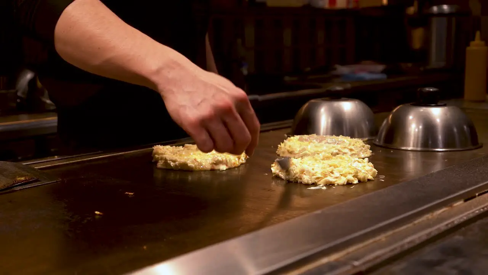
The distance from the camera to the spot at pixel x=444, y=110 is 1.42 metres.
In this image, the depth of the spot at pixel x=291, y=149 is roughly 1.36 metres.
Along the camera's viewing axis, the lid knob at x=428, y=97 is 1.45 metres out.
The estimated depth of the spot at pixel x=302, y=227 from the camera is 0.97 metres.
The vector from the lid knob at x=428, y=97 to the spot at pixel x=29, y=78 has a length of 0.82 metres.
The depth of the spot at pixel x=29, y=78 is 1.77 metres.
